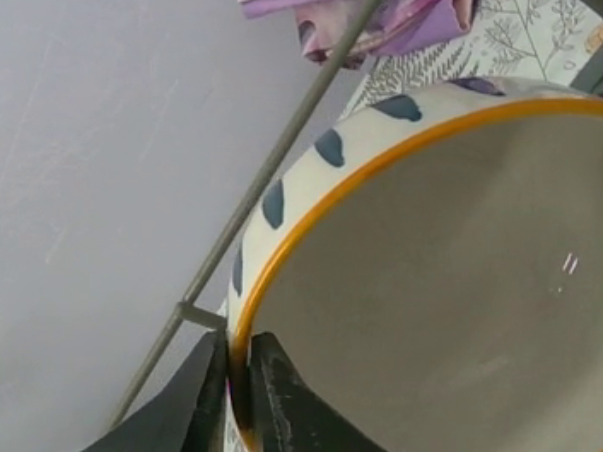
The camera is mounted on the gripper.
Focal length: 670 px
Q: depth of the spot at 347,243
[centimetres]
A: 15.9 centimetres.
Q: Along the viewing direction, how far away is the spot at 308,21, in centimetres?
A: 48.1 centimetres.
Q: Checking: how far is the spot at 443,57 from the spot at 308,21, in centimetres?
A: 9.9 centimetres.
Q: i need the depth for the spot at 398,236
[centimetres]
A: 16.4 centimetres.
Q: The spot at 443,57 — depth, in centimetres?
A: 44.9 centimetres.
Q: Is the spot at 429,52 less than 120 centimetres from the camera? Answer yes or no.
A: Yes.
